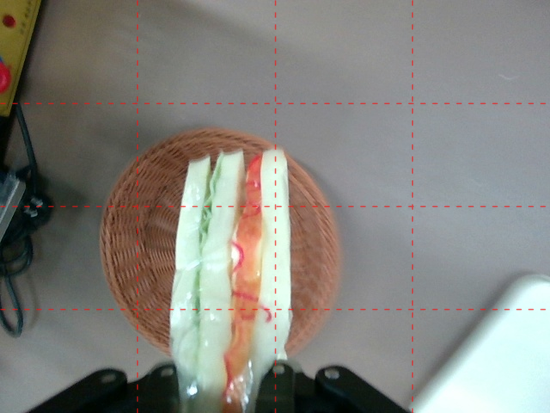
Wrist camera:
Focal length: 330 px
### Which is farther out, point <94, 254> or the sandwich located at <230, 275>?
point <94, 254>

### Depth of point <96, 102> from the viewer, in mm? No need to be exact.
439

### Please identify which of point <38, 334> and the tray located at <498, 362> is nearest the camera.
tray located at <498, 362>

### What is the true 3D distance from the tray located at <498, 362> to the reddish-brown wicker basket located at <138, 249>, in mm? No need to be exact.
477

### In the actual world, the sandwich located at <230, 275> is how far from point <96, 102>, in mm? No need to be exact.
424

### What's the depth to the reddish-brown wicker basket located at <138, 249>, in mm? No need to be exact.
434

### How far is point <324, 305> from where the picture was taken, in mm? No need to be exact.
379

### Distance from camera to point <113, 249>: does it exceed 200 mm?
yes

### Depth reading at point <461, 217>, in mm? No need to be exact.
398

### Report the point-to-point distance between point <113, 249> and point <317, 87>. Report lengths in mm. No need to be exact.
319

